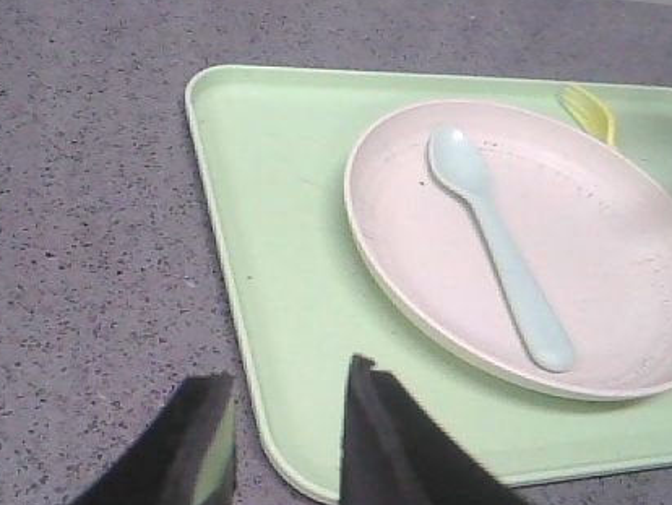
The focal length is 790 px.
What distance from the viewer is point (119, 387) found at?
314mm

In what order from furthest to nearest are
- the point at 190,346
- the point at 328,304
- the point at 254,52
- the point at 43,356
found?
1. the point at 254,52
2. the point at 328,304
3. the point at 190,346
4. the point at 43,356

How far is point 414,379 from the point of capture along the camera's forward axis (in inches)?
13.97

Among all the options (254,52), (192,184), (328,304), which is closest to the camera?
(328,304)

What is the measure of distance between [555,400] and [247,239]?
16.0 cm

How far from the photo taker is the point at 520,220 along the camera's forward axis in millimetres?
442

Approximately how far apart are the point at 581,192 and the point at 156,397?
0.277 m

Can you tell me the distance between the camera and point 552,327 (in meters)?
0.383

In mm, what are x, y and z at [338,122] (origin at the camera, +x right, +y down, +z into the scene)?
(1, -76, 465)

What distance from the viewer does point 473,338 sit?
1.232ft

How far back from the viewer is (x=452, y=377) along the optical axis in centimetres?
36.1

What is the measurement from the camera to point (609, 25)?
0.651 metres

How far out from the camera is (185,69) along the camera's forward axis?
465mm

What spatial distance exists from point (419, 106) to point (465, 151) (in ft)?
0.119

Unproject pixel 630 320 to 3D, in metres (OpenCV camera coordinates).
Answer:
(0.147, 0.034, 0.411)

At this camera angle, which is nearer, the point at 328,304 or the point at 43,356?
the point at 43,356

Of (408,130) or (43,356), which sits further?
(408,130)

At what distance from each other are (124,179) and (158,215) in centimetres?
2.8

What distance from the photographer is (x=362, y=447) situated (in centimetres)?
10.5

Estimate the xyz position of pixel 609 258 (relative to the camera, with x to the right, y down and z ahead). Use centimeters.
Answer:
(14.6, 0.3, 44.0)

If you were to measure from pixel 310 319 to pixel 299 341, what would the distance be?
0.047 feet

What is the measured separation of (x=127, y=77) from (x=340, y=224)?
0.153 m

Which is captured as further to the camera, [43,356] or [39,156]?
[39,156]
